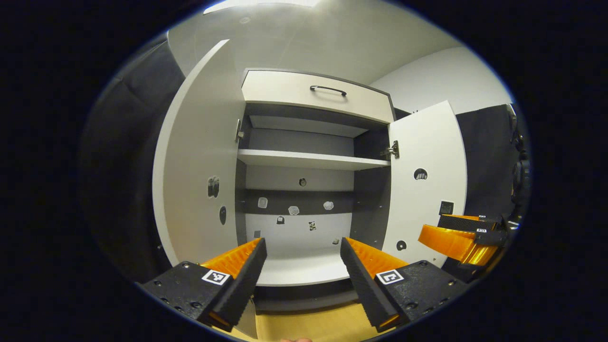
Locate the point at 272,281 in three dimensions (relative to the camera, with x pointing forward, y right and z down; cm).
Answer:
(38.3, -10.3, 41.3)

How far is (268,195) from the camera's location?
55.6cm

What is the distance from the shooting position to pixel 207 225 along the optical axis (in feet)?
0.510

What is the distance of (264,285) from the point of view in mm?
363

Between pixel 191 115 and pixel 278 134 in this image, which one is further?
pixel 278 134

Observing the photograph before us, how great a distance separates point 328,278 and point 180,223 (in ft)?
1.656

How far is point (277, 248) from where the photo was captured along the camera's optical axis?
0.552 m

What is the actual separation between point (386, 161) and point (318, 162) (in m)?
0.199

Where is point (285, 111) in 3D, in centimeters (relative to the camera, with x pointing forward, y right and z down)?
(36.0, -4.7, -18.2)

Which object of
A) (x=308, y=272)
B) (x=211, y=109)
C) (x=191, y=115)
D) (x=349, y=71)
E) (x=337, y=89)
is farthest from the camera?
(x=349, y=71)

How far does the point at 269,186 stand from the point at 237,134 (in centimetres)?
30.5

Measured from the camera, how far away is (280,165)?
0.498 meters

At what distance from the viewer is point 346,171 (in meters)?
0.630

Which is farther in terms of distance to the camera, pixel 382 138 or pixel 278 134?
pixel 278 134

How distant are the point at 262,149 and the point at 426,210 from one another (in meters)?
0.558

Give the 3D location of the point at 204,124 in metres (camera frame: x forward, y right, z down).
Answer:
(0.141, -0.115, -0.065)

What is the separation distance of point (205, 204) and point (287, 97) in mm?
309

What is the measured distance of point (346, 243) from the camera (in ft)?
0.410

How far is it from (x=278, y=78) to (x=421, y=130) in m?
0.384

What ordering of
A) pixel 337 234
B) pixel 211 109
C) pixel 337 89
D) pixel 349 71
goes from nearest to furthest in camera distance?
pixel 211 109 < pixel 337 89 < pixel 337 234 < pixel 349 71

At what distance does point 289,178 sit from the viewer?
1.894 feet

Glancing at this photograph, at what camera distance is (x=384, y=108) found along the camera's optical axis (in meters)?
0.390

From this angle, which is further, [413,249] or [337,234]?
[337,234]
